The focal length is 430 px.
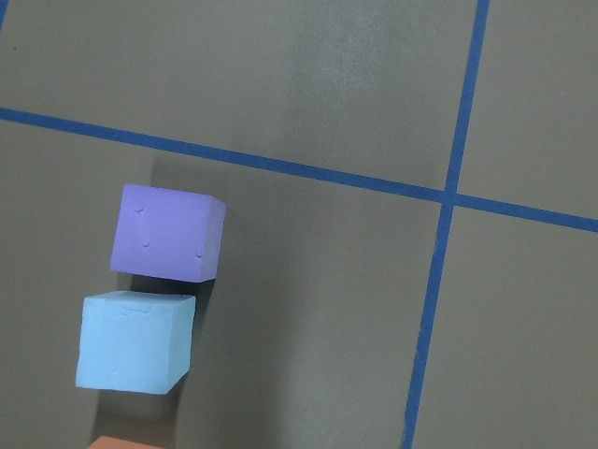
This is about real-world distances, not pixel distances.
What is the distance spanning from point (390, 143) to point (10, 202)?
1.034 feet

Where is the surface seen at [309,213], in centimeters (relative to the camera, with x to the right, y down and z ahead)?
(0.9, -0.8, 35.3)

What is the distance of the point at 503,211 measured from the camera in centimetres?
35.4

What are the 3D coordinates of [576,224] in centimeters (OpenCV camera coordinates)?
(22.7, 0.1, 35.3)

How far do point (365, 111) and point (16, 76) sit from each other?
0.962 feet

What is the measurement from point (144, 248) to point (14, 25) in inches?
9.41

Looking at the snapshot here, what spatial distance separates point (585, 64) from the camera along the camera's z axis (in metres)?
0.361

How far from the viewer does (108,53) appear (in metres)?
0.360

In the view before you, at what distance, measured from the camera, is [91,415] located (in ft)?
1.121

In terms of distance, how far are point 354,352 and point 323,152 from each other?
0.164 metres

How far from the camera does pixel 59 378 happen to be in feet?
1.126

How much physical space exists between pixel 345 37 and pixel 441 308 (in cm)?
23.7

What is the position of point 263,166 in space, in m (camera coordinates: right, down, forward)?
(-0.029, -0.047, 0.355)

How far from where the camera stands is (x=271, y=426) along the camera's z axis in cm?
34.2

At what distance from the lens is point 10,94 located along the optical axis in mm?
358

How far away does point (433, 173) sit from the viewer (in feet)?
1.166

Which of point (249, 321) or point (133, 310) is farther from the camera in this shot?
point (249, 321)

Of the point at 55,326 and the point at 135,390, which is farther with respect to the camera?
the point at 55,326

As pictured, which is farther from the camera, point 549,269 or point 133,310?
point 549,269

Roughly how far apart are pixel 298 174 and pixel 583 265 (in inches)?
9.62

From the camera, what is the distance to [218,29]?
1.187ft
